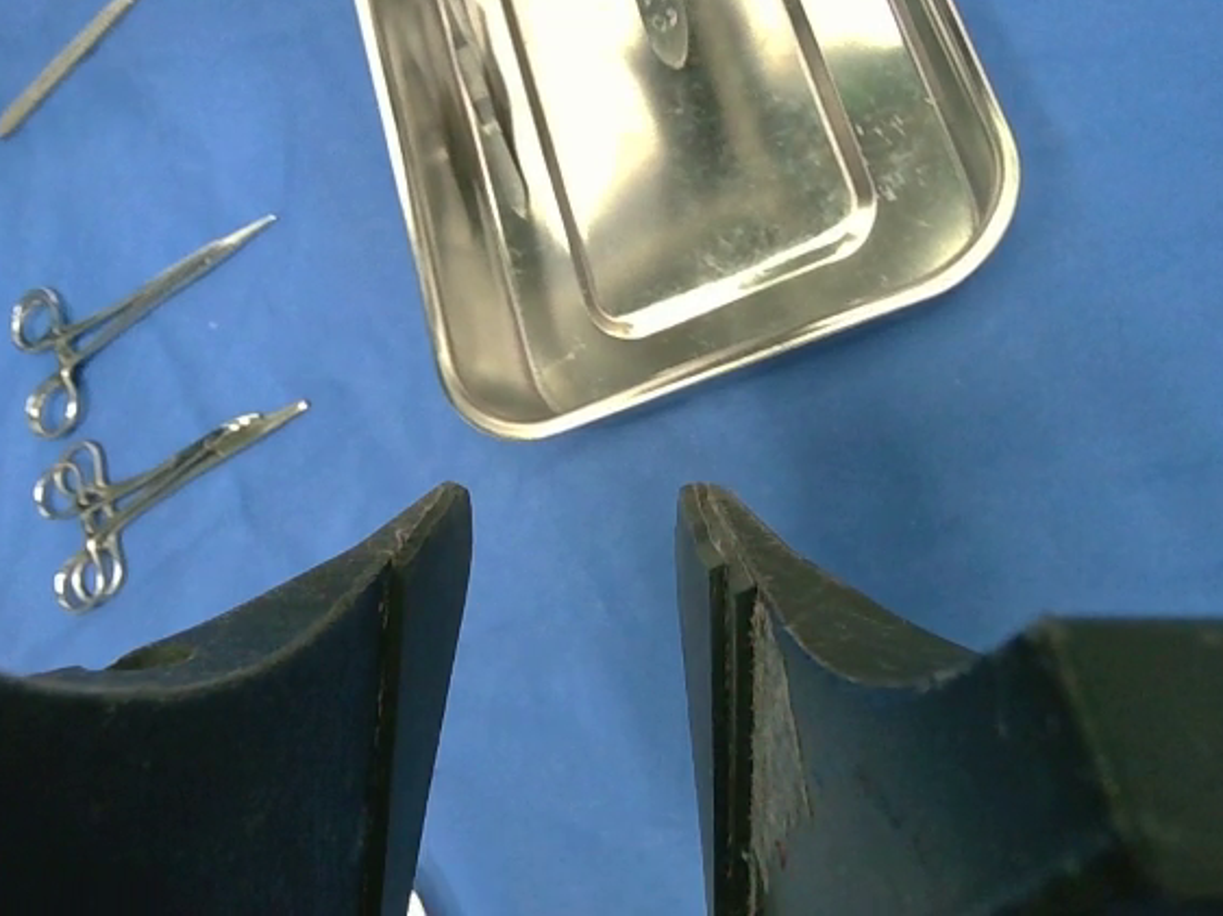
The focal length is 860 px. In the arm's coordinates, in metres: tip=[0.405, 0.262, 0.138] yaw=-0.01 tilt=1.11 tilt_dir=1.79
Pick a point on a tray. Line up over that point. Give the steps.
Tray: pixel (643, 214)
Where the gripper would land: (735, 520)
Gap right in the picture ≈ -0.027 m
Gap up in the picture ≈ 0.098 m
Picture right, in the arm's axes = (cos(yaw), sin(yaw)) = (cos(-0.01), sin(-0.01)) = (1.000, -0.010)
Picture up, in the arm's axes = (-sin(yaw), cos(yaw)) = (0.010, 1.000)
Move = gap right × picture right + gap up × picture up = -0.027 × (1.000, -0.010) + 0.098 × (0.010, 1.000) = (-0.026, 0.098) m
Goal = tip + move = (0.405, 0.262) + (-0.026, 0.098) = (0.379, 0.360) m
Distance to move = √((-0.026)² + 0.098²) = 0.101 m
Lined up already (within 0.02 m)? 0.101 ≥ 0.02, so no
